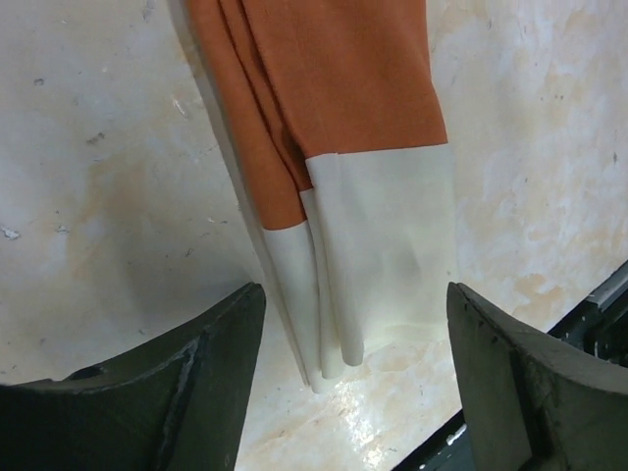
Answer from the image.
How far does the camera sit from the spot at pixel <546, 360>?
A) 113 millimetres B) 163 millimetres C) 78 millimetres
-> C
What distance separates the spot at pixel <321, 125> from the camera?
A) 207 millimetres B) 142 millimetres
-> B
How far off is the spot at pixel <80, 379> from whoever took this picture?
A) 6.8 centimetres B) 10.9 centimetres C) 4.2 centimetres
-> A
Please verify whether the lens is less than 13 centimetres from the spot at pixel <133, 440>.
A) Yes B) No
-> A
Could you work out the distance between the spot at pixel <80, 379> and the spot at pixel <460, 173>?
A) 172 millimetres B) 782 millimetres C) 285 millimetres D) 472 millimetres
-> A
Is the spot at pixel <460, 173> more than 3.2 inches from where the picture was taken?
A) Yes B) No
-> A
